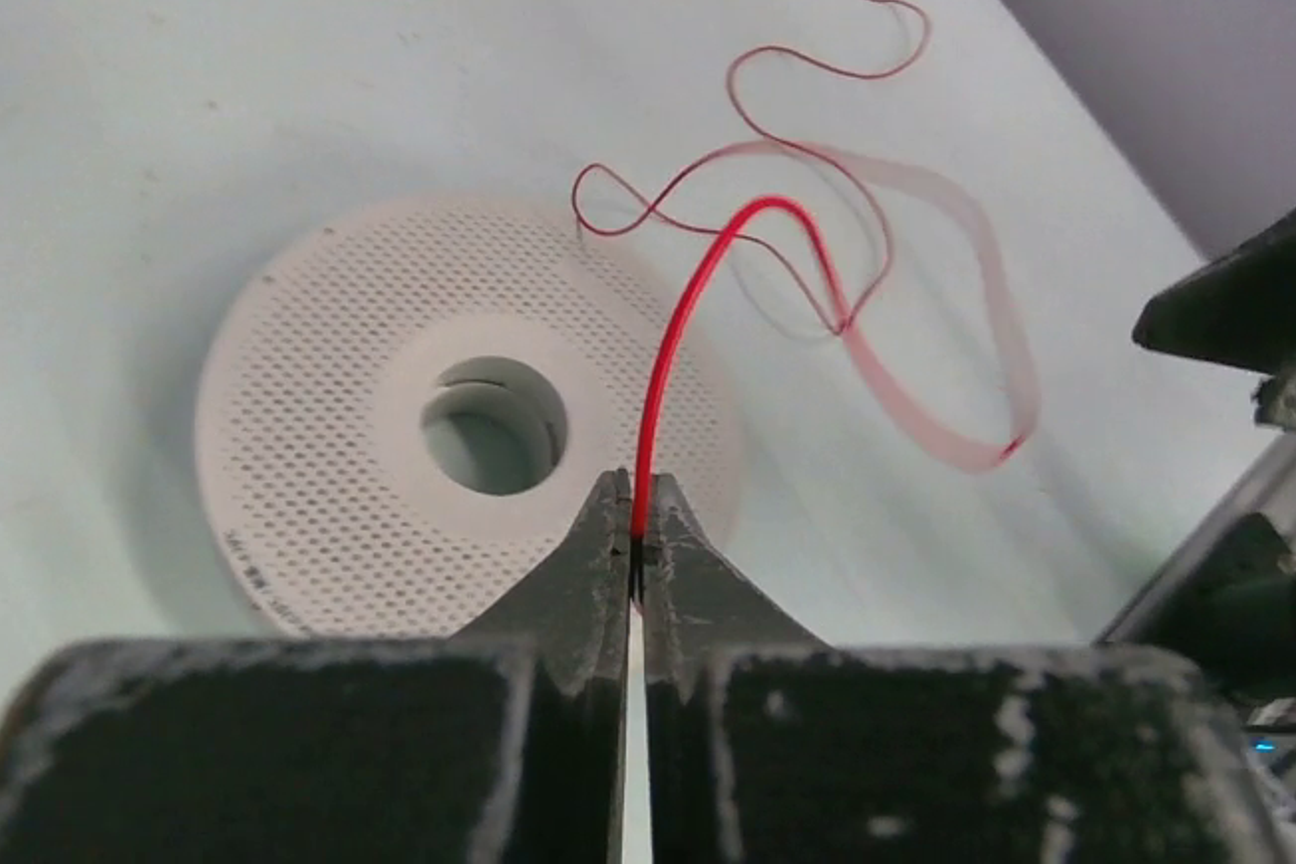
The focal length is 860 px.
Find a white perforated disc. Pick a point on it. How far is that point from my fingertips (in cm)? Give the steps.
Where the fingertips would meet: pixel (640, 498), depth ≈ 14.9 cm
White perforated disc: pixel (430, 287), depth ≈ 32.4 cm
Ahead = object depth - fingertip depth = 32.4 - 14.9 = 17.5 cm
Right of the fingertips ≈ -8.2 cm
Down from the fingertips ≈ -5.8 cm
Total distance = √(ahead² + right² + down²) = √(17.5² + (-8.2)² + (-5.8)²) = 20.2 cm
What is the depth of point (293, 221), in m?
0.386
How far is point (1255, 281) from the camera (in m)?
0.210
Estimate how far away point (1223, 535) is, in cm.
52.3
